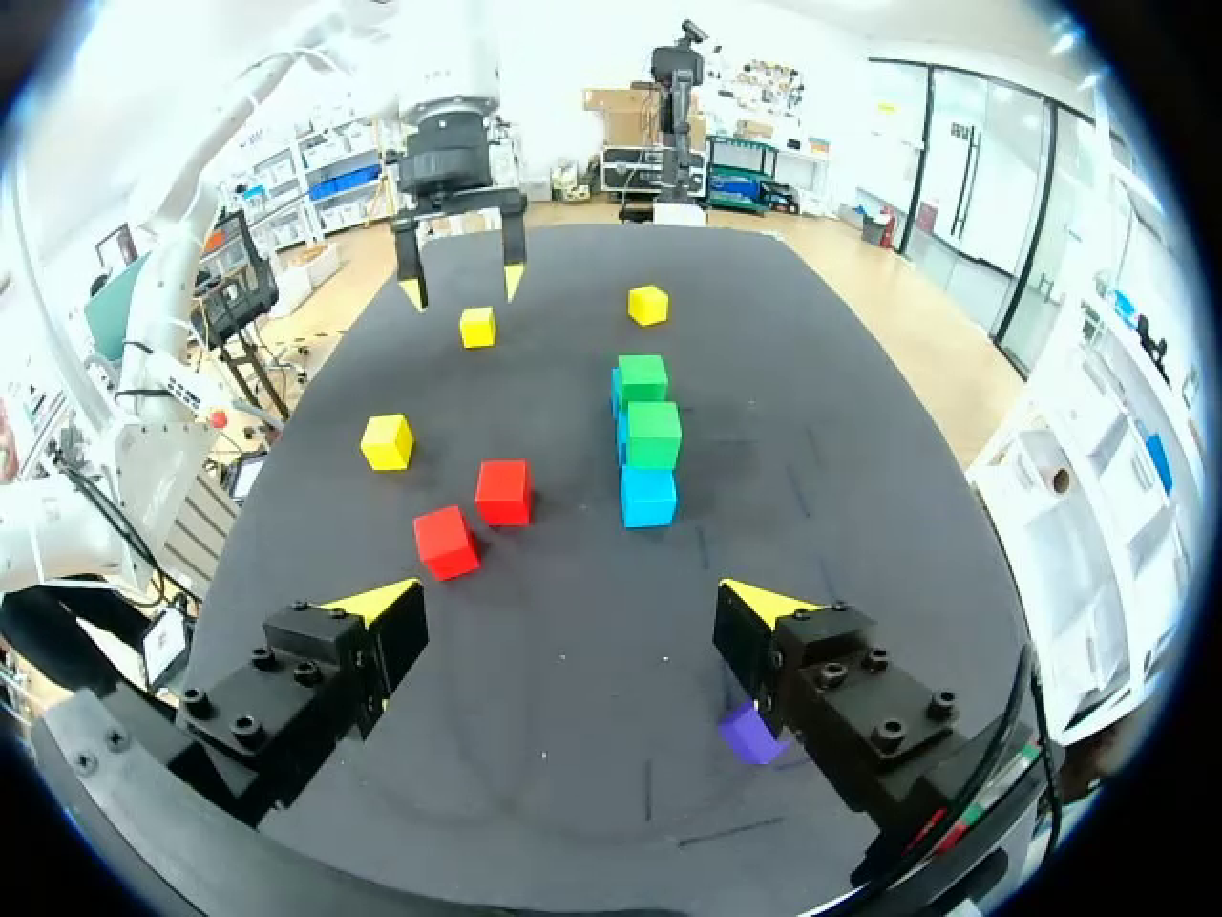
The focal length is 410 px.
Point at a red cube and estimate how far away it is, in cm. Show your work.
Location: (503, 491)
Opposite edges: (503, 461), (503, 524)
Span in pixels = 524 - 461 = 63 px
Physical span ~ 4.0 cm
Depth = focal length * physical span / span in pixels = 410 * 4.0 / 63 = 26.0 cm
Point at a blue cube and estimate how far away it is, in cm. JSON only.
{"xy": [646, 491], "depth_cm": 23.7}
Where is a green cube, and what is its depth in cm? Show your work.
Location: (655, 434)
Opposite edges: (653, 402), (653, 469)
Span in pixels = 469 - 402 = 67 px
Physical span ~ 4.0 cm
Depth = focal length * physical span / span in pixels = 410 * 4.0 / 67 = 24.5 cm
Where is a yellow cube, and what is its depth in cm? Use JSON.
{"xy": [388, 440], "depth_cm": 27.1}
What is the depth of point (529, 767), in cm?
15.7
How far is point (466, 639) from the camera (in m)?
0.207
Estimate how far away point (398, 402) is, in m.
0.346
